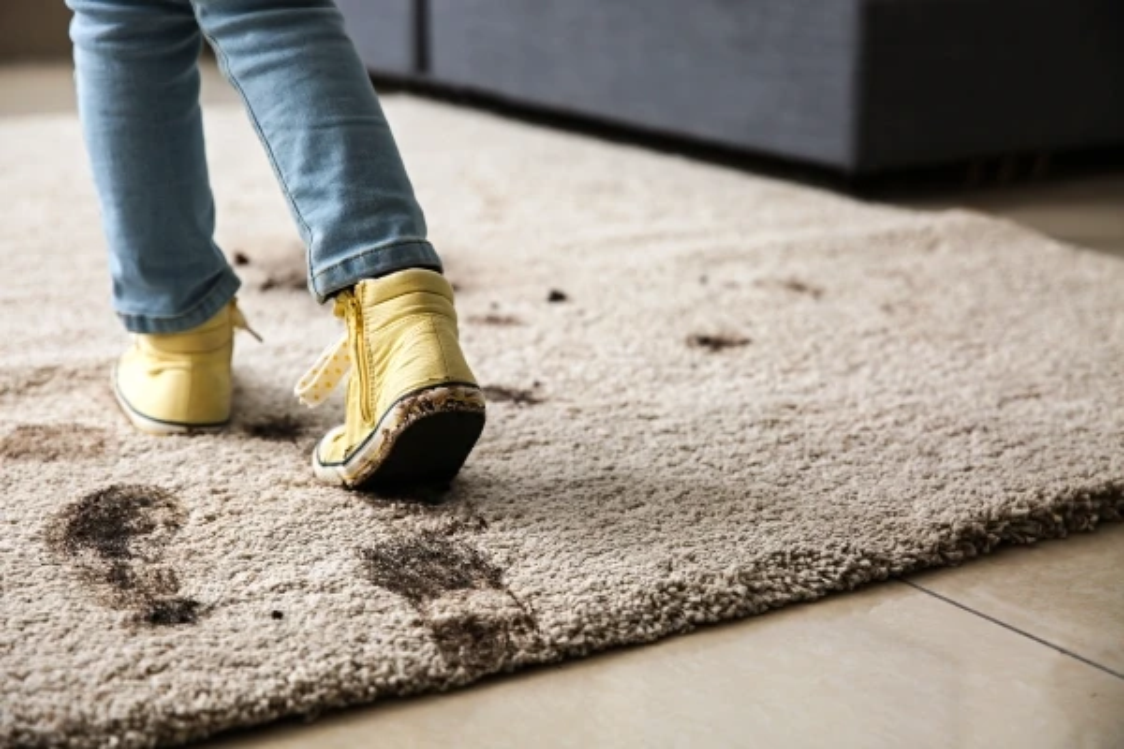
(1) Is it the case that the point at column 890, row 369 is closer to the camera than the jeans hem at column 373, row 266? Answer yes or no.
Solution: no
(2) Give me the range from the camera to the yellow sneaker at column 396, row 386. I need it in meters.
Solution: roughly 1.53 meters
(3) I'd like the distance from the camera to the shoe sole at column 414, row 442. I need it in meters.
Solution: roughly 1.54 meters
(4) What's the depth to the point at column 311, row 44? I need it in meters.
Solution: roughly 1.52 meters
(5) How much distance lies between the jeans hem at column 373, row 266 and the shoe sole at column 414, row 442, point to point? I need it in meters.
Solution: roughly 0.12 meters
